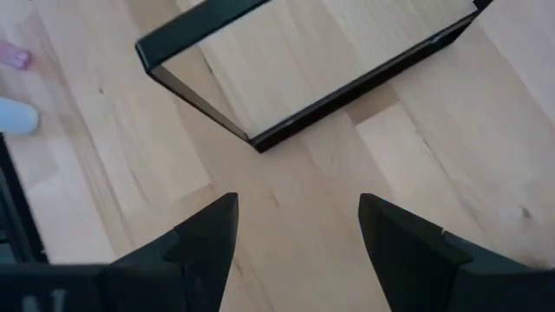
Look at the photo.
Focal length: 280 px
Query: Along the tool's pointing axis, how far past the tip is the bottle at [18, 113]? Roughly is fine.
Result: Approximately 7 in.
